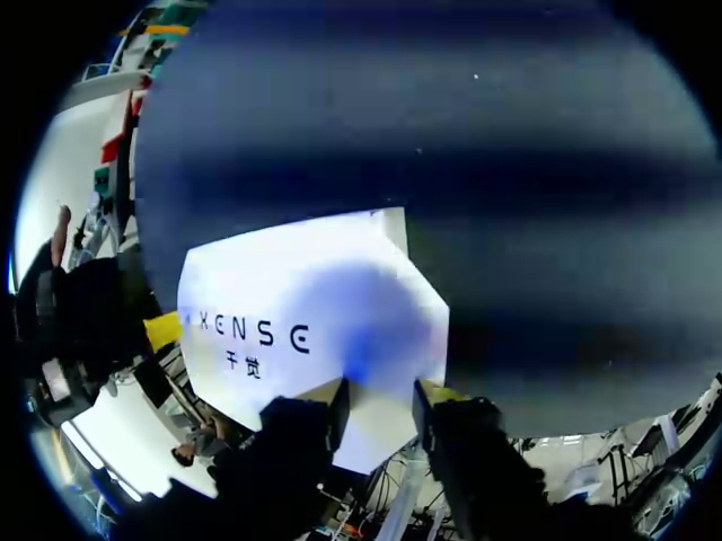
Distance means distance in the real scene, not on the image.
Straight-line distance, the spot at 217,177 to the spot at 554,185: 283 millimeters.
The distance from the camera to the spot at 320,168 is 142 millimeters.
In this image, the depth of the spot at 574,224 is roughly 97 millimeters.
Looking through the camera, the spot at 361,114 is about 119 millimeters away.
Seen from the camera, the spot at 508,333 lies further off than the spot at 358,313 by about 28 millimeters.
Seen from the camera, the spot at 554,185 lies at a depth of 94 millimeters.
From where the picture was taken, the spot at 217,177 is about 183 millimeters away.
